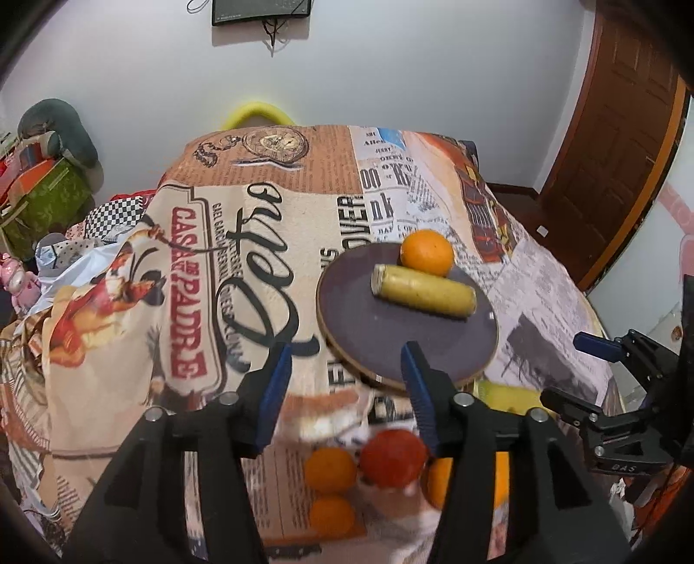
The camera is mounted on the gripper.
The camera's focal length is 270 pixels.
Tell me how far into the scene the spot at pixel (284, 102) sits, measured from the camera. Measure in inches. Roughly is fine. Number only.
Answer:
39
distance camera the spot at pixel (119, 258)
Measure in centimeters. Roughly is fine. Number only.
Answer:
22
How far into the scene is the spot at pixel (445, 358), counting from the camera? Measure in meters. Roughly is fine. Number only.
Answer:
0.23
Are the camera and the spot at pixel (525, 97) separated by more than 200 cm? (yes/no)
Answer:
no
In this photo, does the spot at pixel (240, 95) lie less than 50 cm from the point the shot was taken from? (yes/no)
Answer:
no
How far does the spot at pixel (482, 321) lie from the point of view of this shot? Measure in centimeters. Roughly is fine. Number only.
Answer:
26
